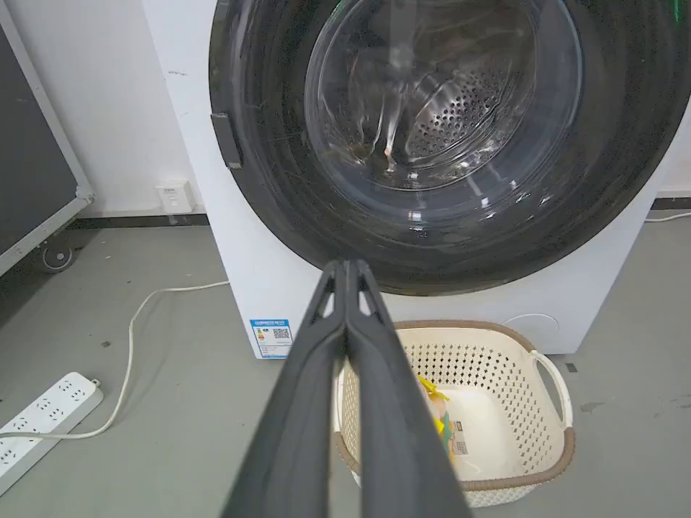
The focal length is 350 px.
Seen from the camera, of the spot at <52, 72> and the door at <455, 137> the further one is the spot at <52, 72>.
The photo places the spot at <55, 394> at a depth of 26.0 in.
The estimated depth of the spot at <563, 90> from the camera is 14.9 in.
